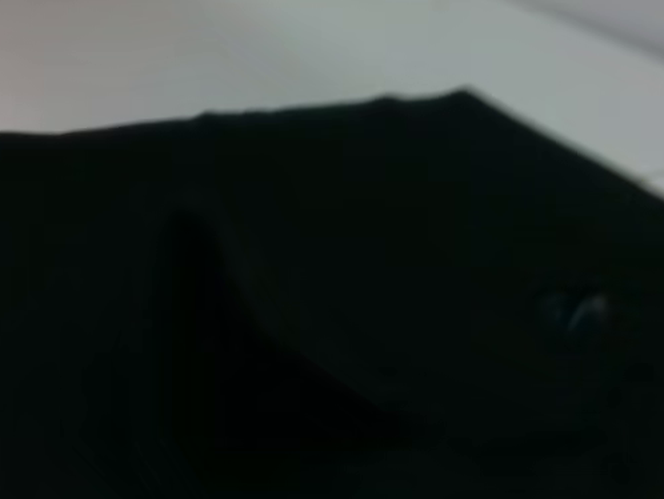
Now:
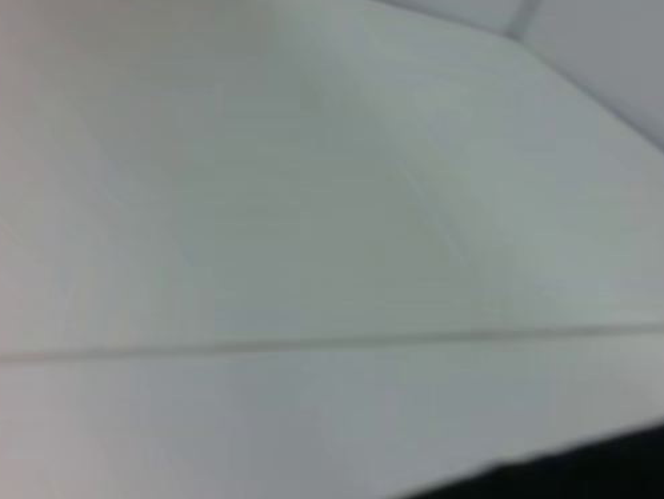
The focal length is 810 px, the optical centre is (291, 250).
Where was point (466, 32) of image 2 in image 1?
out of view
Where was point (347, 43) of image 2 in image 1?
[283, 13]
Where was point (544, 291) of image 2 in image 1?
[511, 183]
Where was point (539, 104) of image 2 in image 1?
[482, 29]
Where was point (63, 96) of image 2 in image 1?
[17, 106]
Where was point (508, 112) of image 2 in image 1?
[452, 42]
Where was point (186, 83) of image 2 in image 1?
[132, 74]
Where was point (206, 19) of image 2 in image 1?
[141, 18]
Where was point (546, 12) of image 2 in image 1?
out of view
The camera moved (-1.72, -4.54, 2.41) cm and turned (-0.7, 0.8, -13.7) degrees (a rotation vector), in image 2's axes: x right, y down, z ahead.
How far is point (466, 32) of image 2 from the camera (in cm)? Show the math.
Match in image 1: out of view, so can't triangulate
Depth by eye ~ 108.7 cm
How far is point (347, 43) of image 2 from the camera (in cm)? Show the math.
Match in image 1: (283, 13)
Lens distortion: small
With the camera's turn undone = (283, 13) rotated by (0.7, -0.8, 13.7) degrees = (329, 6)
Shift in y = 6 - 43 = -37 px
Pixels from centre = 6 - 250 = -244 px
Depth = (focal length * move down - pixels from centre * move ahead) / shift = (810 * (-4.54) - (-244) * 2.41) / (-37) = (-3677.4 - (-588.04)) / (-37) = -3089.36 / (-37) = 83.5 cm
